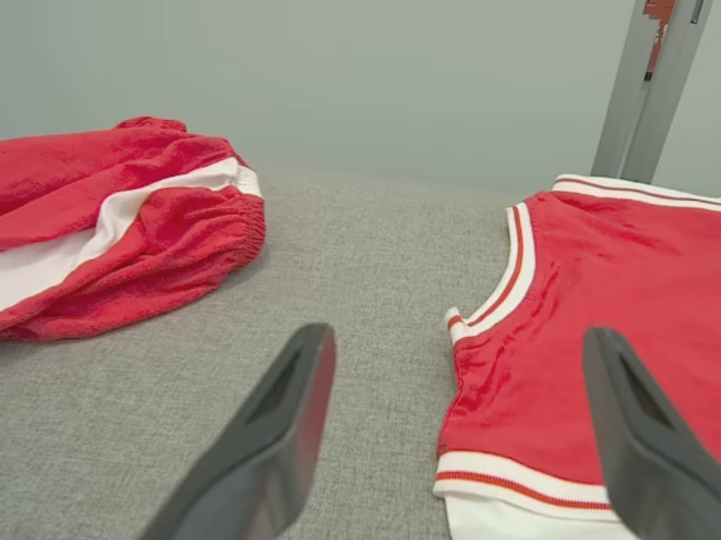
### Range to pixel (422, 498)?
21.1 cm

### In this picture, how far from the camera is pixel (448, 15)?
68.0 cm

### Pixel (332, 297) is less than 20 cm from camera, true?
No

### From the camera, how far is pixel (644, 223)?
38.5 cm

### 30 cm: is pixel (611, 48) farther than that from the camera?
Yes

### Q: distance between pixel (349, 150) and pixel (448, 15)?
19.5 cm

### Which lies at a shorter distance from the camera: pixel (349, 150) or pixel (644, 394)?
Pixel (644, 394)

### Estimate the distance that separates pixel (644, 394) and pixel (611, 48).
67.8 cm

